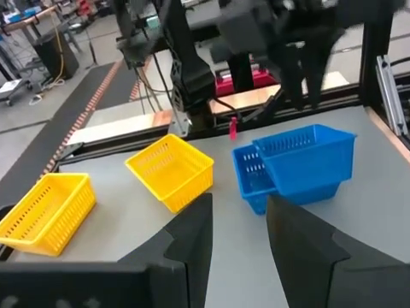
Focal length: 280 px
Work out how far left or right the top blue basket at (306, 162) is from the claw. Round it.
=> 4 inches to the right
In the approach direction, what's the distance between the fingertips and the top blue basket at (306, 162)? Round it.
=> around 10 inches
